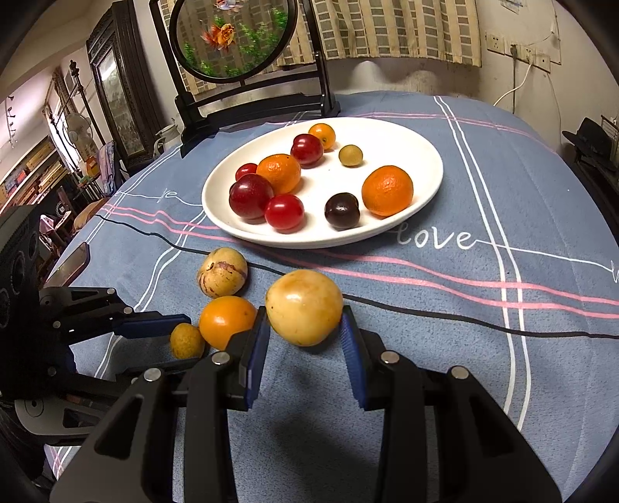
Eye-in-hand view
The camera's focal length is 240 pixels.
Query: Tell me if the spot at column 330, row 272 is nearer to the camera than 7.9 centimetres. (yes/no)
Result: no
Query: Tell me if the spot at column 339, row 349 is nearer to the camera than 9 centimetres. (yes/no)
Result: no
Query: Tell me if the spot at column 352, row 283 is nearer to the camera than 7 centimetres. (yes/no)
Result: no
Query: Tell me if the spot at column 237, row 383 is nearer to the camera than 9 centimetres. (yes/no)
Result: yes
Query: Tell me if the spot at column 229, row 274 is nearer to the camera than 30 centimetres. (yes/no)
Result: yes
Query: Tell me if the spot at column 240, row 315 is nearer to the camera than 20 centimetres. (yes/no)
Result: yes
